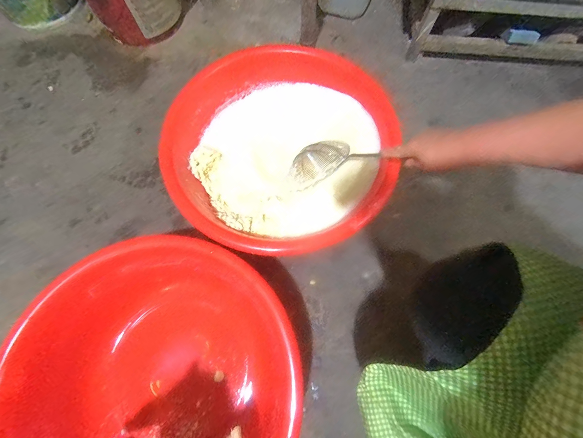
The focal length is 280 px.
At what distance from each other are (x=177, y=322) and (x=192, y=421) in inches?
8.03

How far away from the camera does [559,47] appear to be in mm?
830

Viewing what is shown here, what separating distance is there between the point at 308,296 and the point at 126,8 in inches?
37.46

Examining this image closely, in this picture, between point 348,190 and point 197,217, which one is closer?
point 197,217

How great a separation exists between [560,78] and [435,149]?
903 millimetres

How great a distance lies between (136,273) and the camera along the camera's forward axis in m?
0.590

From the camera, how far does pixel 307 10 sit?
77.6 cm

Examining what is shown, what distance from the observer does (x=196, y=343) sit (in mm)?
643

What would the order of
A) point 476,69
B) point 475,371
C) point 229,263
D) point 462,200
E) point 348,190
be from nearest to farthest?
point 475,371
point 229,263
point 348,190
point 462,200
point 476,69

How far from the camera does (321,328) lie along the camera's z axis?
64.6 cm

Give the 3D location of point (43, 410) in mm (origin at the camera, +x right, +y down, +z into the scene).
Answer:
(-465, 360, 527)

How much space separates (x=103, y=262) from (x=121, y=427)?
352 millimetres

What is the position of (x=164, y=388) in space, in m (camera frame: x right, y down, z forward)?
(-0.280, 0.374, 0.617)

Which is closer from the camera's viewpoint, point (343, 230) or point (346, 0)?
point (343, 230)

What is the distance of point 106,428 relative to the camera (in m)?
0.577

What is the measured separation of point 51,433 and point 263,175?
2.177 feet

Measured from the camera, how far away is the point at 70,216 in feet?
2.415

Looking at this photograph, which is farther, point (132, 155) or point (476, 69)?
point (476, 69)

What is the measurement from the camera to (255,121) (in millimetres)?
764

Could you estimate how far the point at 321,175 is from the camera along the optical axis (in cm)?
60.3

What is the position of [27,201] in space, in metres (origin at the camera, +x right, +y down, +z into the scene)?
(-0.697, -0.046, 0.740)

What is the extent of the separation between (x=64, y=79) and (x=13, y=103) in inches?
6.33

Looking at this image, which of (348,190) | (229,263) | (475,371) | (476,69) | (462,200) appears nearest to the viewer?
(475,371)
